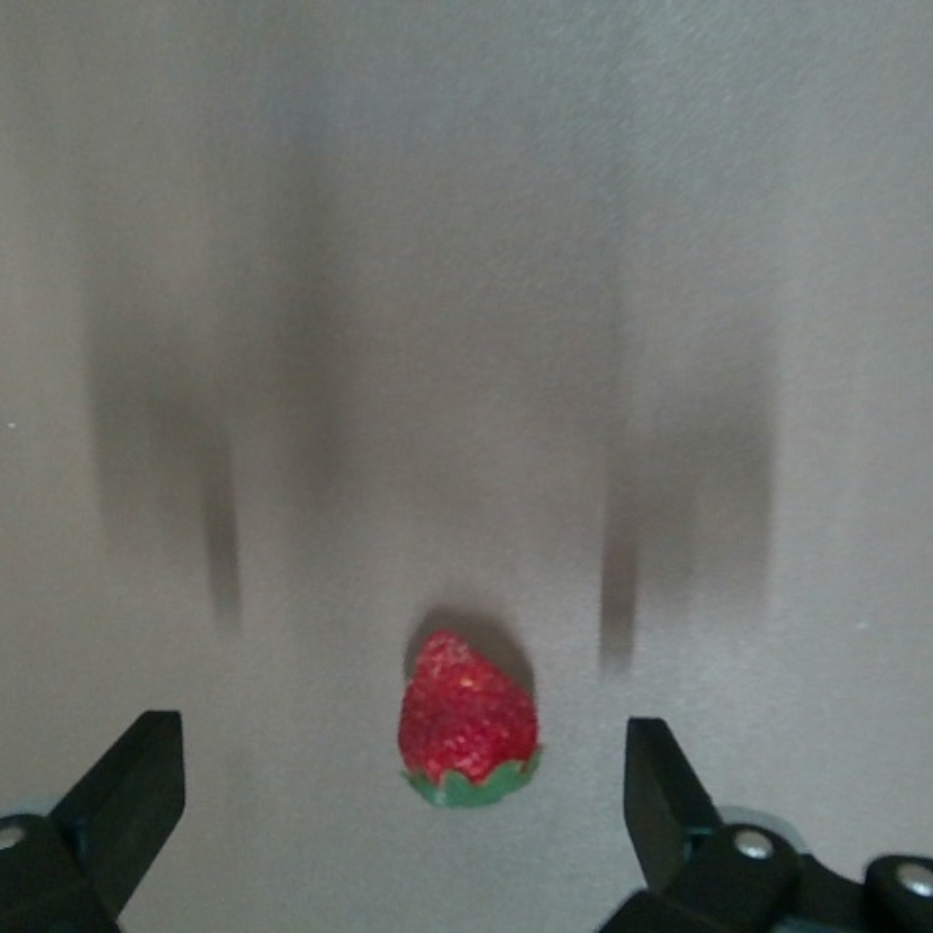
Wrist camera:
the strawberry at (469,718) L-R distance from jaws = 0.014 meters right
